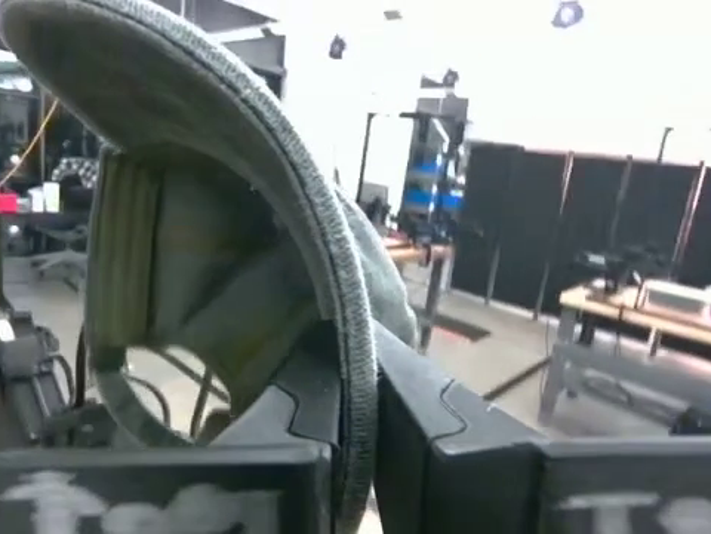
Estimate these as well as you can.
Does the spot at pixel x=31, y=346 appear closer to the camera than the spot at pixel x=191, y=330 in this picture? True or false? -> false
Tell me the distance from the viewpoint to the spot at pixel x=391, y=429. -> roughly 7.7 centimeters
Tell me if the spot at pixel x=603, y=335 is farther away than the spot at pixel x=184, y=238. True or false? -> true
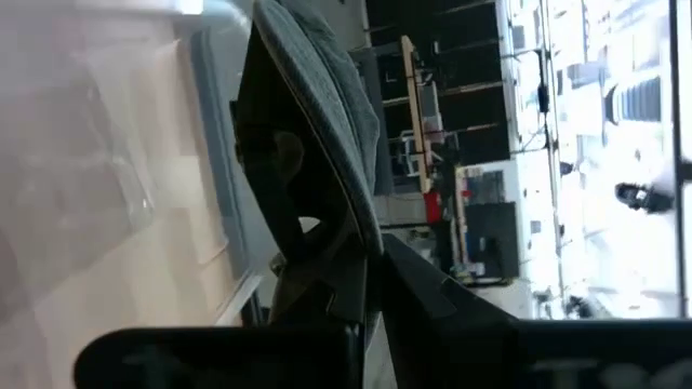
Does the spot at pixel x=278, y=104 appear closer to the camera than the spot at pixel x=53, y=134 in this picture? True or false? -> true
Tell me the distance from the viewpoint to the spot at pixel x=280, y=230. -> roughly 11.3 centimeters
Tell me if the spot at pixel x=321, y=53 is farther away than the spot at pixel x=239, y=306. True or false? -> false
